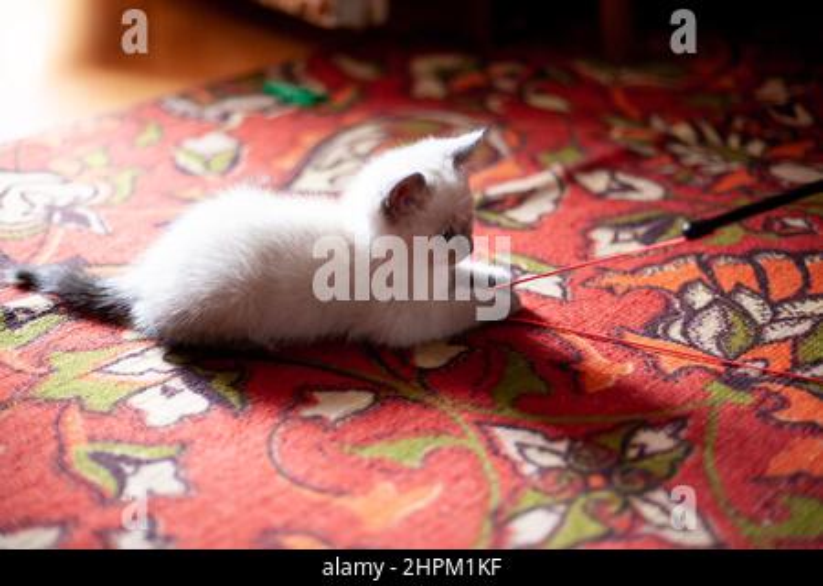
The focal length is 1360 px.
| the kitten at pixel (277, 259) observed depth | 0.755 meters. |
